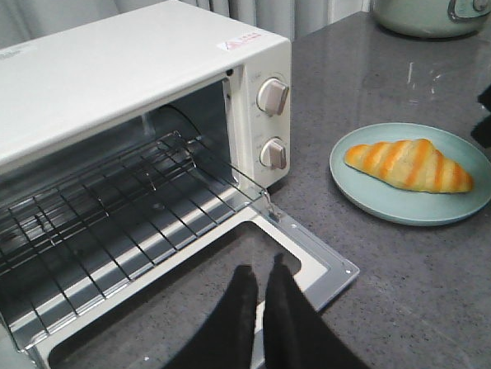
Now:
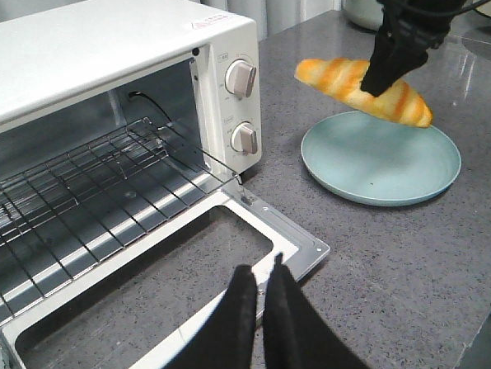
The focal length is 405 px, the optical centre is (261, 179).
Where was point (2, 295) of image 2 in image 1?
[35, 309]
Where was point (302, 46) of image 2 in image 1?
[330, 51]
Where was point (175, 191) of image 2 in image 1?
[202, 206]
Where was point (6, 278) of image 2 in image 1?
[37, 290]
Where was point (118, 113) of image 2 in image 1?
[147, 123]
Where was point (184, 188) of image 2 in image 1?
[211, 203]
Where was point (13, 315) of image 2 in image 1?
[46, 329]
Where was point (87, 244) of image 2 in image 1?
[117, 259]
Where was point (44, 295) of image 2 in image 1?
[75, 310]
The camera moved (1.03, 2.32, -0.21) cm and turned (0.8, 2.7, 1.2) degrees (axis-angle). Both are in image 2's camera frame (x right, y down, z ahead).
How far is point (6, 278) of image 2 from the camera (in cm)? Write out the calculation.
In image 1: (37, 290)
Lens distortion: small
Without the rotation = (37, 290) rotated by (-0.8, -2.7, -1.2) degrees = (13, 304)
Parallax in y = 304 - 278 = 26 px
Pixels from centre = 304 - 179 = 125 px
Depth = (focal length * move down - pixels from centre * move ahead) / parallax = (405 * 2.32 - 125 * (-0.21)) / 26 = (939.6 - (-26.25)) / 26 = 965.85 / 26 = 37.1 cm
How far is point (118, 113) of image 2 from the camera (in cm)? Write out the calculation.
In image 1: (147, 123)
Lens distortion: small
Without the rotation = (147, 123) rotated by (-0.8, -2.7, -1.2) degrees = (125, 131)
Parallax in y = 131 - 113 = 18 px
Pixels from centre = 131 - 179 = -48 px
Depth = (focal length * move down - pixels from centre * move ahead) / parallax = (405 * 2.32 - (-48) * (-0.21)) / 18 = (939.6 - 10.08) / 18 = 929.52 / 18 = 51.6 cm
